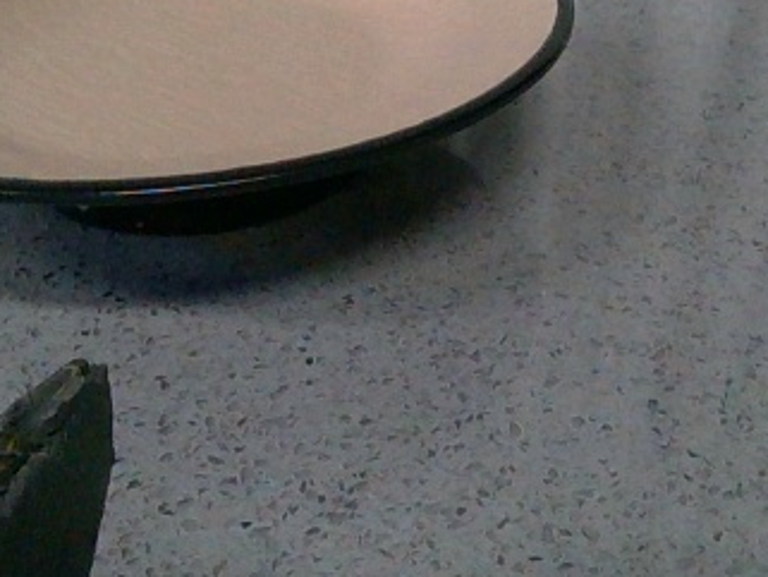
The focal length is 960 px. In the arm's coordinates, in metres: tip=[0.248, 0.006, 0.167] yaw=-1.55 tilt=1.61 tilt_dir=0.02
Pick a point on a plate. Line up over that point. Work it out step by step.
Plate: at (149, 32)
Spot straight below the gripper: below the image
Gap right in the image ~ -0.095 m
Gap up in the image ~ 0.231 m
Image right, in the arm's axes = (cos(yaw), sin(yaw)) = (cos(-1.55), sin(-1.55)) = (0.021, -1.000)
Image up, in the arm's axes = (-sin(yaw), cos(yaw)) = (1.000, 0.021)
Move = gap right * image right + gap up * image up = -0.095 * (0.021, -1.000) + 0.231 * (1.000, 0.021) = (0.229, 0.100) m
Target = tip + move = (0.248, 0.006) + (0.229, 0.100) = (0.477, 0.106) m
Length of the move = sqrt(0.229**2 + 0.100**2) = 0.250 m
Already lined up (within 0.02 m)? 0.250 >= 0.02, so no
